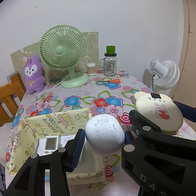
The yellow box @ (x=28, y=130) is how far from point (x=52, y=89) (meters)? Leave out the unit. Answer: 0.35
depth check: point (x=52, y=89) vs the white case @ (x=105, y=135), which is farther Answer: point (x=52, y=89)
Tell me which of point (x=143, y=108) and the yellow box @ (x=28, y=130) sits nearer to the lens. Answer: point (x=143, y=108)
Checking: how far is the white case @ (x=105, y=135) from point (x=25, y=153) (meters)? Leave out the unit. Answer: 0.22
